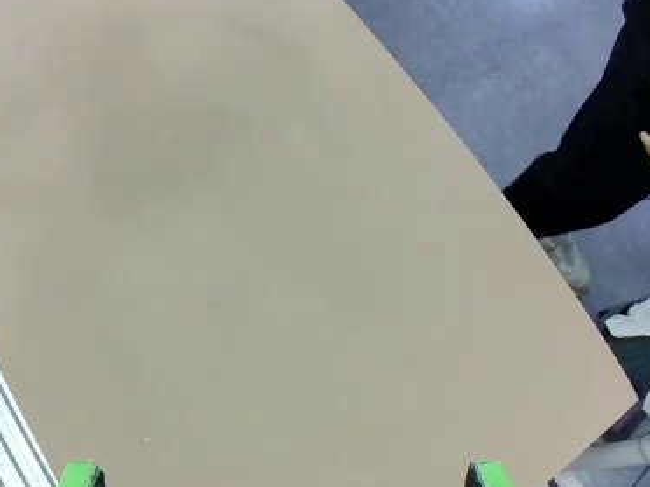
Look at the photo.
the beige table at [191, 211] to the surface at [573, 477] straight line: 1.300 m.
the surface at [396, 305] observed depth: 0.687 m.
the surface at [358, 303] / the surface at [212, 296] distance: 0.156 m.
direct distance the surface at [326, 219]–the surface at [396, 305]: 0.123 m.
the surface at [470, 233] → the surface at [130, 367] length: 0.409 m.
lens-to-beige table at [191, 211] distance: 0.696 m.
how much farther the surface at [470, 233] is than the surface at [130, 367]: 0.105 m.
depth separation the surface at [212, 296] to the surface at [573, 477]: 0.832 m.
